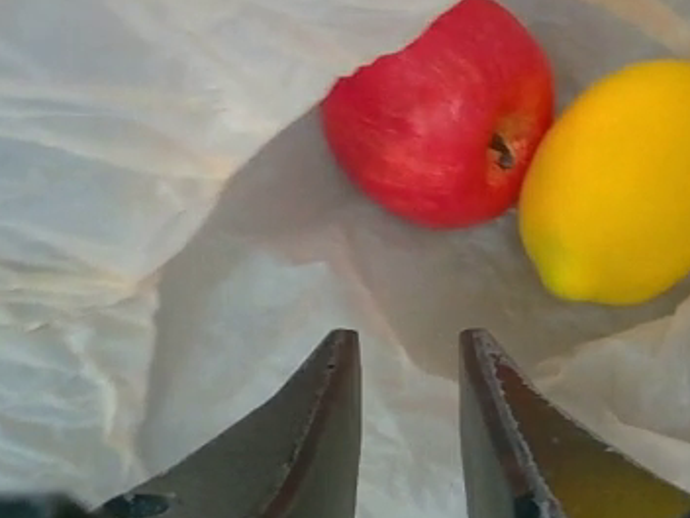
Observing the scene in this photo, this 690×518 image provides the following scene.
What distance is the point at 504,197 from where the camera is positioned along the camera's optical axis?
27.0 centimetres

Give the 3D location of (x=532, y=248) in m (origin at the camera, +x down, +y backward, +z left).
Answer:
(-0.003, -0.259, -0.058)

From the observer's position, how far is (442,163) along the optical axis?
10.13 inches

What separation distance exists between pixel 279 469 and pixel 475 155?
0.184m

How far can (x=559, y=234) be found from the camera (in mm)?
250

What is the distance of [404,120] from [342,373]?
145 mm

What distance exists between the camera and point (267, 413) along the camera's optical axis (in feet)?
0.347

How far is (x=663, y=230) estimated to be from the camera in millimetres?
250

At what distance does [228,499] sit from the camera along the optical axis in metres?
0.078

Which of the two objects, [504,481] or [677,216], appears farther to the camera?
[677,216]

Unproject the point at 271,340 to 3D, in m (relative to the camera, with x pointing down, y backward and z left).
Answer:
(0.023, -0.242, 0.020)

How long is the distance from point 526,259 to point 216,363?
111mm

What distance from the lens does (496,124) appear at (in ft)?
0.837

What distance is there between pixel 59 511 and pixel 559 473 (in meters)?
0.057

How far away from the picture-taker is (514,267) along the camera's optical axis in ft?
0.942

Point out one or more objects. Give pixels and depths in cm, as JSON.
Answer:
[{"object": "red apple", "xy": [443, 114], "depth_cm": 25.1}, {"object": "yellow lemon", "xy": [630, 179], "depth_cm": 24.1}]
